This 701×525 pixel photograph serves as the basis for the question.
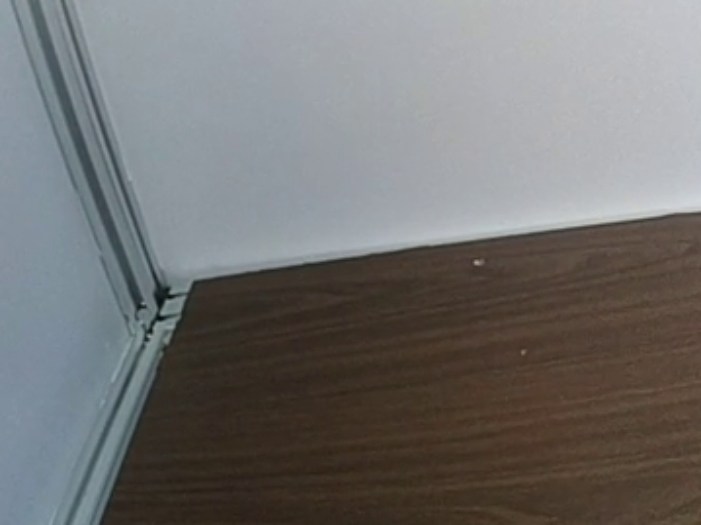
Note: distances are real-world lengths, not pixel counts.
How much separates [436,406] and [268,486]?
0.090 meters

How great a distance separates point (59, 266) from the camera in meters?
0.382

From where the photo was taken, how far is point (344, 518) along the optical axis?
261 millimetres

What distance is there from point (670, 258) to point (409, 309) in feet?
0.570

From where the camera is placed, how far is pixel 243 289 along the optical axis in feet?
1.462

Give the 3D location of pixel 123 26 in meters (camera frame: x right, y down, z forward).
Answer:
(-0.154, -0.164, 0.415)

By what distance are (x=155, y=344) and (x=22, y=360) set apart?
0.328 ft

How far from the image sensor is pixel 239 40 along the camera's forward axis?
0.419m

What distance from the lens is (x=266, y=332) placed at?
395mm

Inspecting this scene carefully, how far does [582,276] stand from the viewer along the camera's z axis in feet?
1.282

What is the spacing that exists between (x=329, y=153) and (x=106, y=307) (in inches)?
7.48

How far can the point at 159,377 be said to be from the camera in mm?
373

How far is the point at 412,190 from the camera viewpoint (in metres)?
0.464

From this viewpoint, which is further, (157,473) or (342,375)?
(342,375)

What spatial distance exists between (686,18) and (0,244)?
459 millimetres

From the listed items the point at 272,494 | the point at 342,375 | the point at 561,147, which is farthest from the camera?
the point at 561,147

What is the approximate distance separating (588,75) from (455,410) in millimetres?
256

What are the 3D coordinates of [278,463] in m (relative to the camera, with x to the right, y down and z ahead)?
(-0.034, 0.094, 0.296)

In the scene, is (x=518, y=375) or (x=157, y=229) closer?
(x=518, y=375)

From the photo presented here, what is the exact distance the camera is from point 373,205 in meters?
0.471

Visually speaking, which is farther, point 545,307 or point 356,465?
point 545,307

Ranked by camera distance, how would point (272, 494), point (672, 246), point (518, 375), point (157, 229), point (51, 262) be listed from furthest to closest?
point (157, 229) > point (672, 246) > point (51, 262) > point (518, 375) > point (272, 494)

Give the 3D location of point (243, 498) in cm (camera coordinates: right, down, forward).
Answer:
(-4.8, 10.6, 27.9)
